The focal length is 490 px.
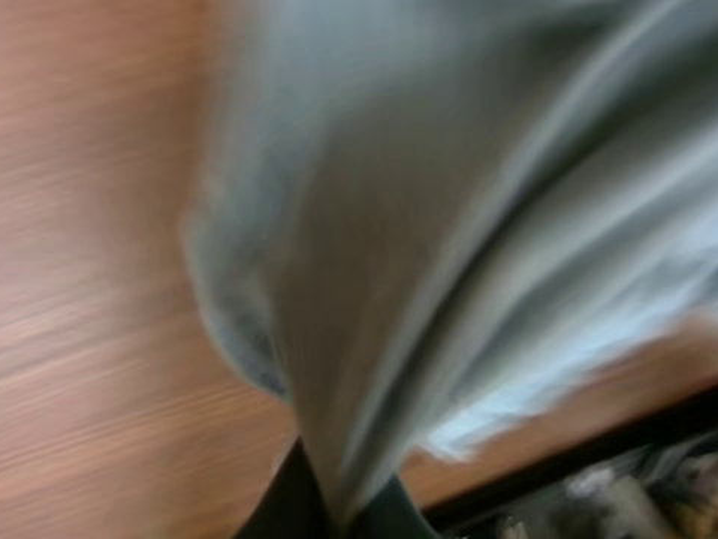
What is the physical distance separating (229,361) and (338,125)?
107 millimetres

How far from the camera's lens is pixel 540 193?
196mm

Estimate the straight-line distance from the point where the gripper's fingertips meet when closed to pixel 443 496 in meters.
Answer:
0.310

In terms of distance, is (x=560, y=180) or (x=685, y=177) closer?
(x=560, y=180)

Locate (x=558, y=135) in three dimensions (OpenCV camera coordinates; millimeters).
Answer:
(73, -49, 179)

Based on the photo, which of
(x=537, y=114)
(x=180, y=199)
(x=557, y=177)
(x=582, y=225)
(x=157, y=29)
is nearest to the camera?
(x=157, y=29)

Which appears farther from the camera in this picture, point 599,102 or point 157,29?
point 599,102

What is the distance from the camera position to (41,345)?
16.4cm

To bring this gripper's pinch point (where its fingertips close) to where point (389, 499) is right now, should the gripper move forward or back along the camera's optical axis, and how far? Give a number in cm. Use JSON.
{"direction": "back", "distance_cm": 3.2}

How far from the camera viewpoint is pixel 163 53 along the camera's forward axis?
0.123 m

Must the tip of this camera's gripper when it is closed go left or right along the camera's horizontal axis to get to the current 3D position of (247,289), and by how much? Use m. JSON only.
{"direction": "left", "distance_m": 0.036}

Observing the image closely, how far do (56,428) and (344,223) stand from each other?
5.66 inches

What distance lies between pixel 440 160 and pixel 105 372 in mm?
147

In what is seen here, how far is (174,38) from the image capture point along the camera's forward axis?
0.399 ft

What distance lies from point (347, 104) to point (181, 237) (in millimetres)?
68

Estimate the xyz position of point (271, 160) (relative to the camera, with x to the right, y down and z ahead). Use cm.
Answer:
(-2.7, -3.4, 15.0)

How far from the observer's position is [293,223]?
0.165m

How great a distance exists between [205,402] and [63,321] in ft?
0.235

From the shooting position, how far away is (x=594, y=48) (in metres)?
0.161

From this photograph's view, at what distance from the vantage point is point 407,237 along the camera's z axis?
17.8cm

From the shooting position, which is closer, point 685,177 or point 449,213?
point 449,213

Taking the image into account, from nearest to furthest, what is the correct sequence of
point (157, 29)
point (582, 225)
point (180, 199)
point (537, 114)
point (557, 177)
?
point (157, 29), point (180, 199), point (537, 114), point (557, 177), point (582, 225)

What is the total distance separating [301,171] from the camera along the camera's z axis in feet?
0.511

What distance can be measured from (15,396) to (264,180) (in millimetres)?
124

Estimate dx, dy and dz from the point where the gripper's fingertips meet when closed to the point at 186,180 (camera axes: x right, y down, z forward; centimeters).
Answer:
(-4.8, -6.1, 5.0)

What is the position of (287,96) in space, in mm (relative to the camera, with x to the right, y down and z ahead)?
(-21, -50, 140)

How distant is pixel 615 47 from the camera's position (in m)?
0.164
